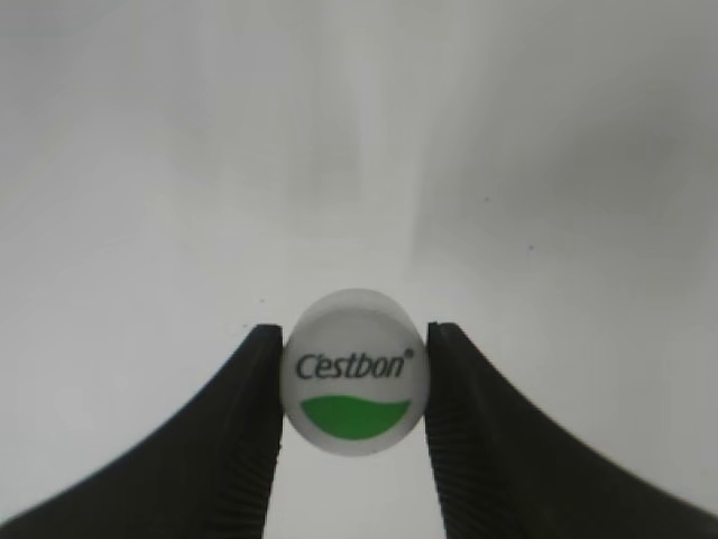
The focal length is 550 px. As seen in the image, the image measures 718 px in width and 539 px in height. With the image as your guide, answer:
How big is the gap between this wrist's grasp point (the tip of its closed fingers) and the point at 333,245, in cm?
6.2

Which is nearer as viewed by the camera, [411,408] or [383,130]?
[411,408]

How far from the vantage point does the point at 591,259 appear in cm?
17.0

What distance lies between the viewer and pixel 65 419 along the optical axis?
21.0 cm

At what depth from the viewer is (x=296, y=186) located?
173 millimetres

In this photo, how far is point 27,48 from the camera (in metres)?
0.167

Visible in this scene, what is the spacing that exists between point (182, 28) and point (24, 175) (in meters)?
0.072

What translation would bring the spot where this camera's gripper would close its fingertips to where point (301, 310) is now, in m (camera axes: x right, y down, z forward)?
(-0.019, -0.005, 0.065)

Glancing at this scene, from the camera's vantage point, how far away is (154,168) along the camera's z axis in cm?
17.5

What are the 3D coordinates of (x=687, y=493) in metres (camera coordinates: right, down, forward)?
(0.112, 0.084, 0.191)

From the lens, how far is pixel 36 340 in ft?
0.657

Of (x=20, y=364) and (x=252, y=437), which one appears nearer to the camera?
(x=252, y=437)

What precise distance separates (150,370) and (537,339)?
0.135m

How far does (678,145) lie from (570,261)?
0.044m

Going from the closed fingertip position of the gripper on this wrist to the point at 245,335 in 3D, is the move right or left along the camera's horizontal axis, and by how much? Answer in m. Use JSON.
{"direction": "left", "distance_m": 0.039}

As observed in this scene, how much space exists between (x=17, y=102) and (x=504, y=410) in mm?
171

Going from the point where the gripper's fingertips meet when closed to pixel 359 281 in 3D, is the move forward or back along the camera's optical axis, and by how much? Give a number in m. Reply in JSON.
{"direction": "forward", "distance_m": 0.057}

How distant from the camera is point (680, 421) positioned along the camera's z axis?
0.179 meters

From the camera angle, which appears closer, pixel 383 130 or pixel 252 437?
pixel 252 437

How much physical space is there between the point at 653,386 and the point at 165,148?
0.172 meters

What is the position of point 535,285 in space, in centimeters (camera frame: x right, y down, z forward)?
(5.5, 1.2, 17.4)

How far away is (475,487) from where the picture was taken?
3.23 inches

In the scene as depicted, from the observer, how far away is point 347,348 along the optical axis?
4.15 inches

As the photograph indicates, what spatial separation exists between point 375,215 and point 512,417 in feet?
0.326

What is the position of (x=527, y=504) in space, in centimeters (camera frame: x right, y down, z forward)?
(1.8, 2.8, 6.1)
